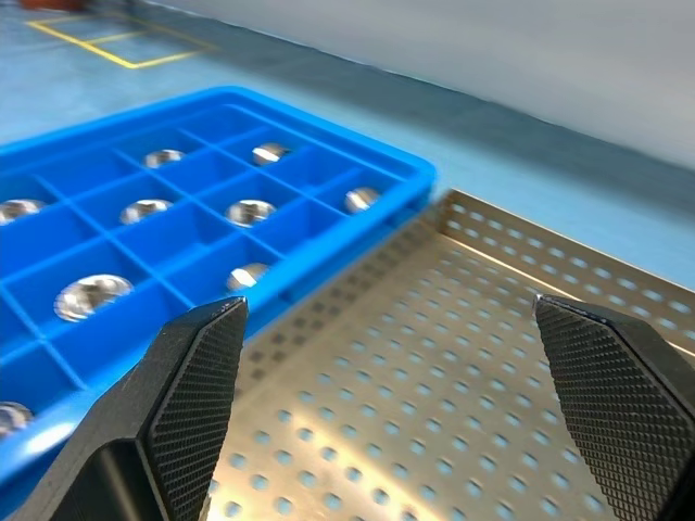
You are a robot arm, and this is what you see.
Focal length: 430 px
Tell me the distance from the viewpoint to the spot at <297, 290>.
Roughly 25.9 cm
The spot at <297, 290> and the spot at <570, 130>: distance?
Roughly 43.9 cm
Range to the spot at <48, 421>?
Roughly 15.8 cm
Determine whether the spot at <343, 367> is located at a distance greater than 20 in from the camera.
Nope
